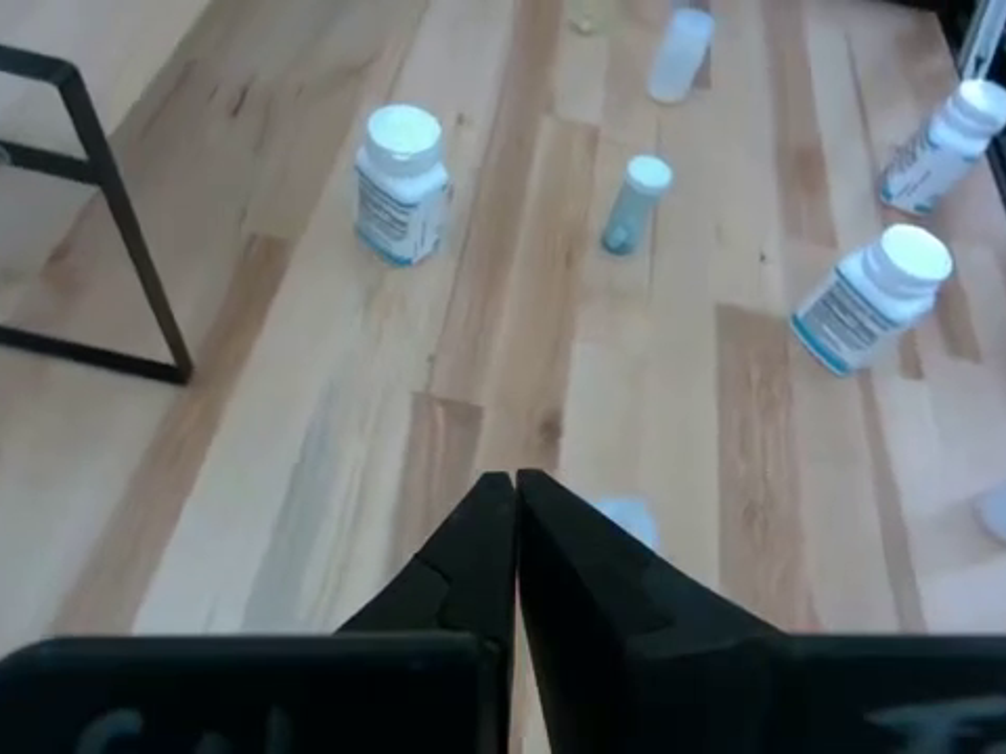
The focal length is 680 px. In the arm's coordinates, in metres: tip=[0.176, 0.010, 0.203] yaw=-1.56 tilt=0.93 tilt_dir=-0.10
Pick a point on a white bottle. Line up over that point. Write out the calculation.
White bottle: pixel (872, 300)
Spot straight below the gripper: (403, 701)
Gap right in the picture ≈ 0.244 m
Gap up in the picture ≈ 0.193 m
Picture right, in the arm's axes = (cos(yaw), sin(yaw)) = (cos(-1.56), sin(-1.56)) = (0.011, -1.000)
Picture up, in the arm's axes = (-sin(yaw), cos(yaw)) = (1.000, 0.011)
Move = gap right × picture right + gap up × picture up = 0.244 × (0.011, -1.000) + 0.193 × (1.000, 0.011) = (0.196, -0.242) m
Target = tip + move = (0.176, 0.010) + (0.196, -0.242) = (0.372, -0.232) m
Distance to move = √(0.196² + (-0.242)²) = 0.311 m
Already lined up (within 0.02 m)? 0.311 ≥ 0.02, so no
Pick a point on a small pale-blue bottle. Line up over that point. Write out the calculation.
Small pale-blue bottle: pixel (648, 176)
Spot straight below the gripper: (403, 701)
Gap right in the picture ≈ 0.128 m
Gap up in the picture ≈ 0.270 m
Picture right, in the arm's axes = (cos(yaw), sin(yaw)) = (cos(-1.56), sin(-1.56)) = (0.011, -1.000)
Picture up, in the arm's axes = (-sin(yaw), cos(yaw)) = (1.000, 0.011)
Move = gap right × picture right + gap up × picture up = 0.128 × (0.011, -1.000) + 0.270 × (1.000, 0.011) = (0.271, -0.125) m
Target = tip + move = (0.176, 0.010) + (0.271, -0.125) = (0.447, -0.115) m
Distance to move = √(0.271² + (-0.125)²) = 0.298 m
Already lined up (within 0.02 m)? 0.298 ≥ 0.02, so no
